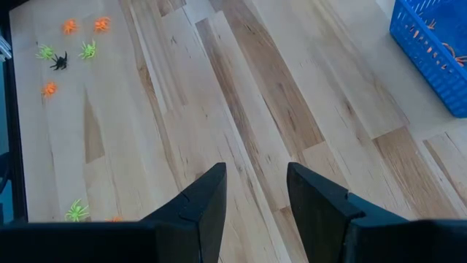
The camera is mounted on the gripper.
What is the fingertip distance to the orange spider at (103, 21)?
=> roughly 0.411 m
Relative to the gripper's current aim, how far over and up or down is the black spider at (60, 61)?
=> left 0.300 m, up 0.028 m
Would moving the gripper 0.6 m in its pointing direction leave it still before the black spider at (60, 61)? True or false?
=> false
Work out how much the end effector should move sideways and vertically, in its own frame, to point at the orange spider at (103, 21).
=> left 0.231 m, up 0.090 m
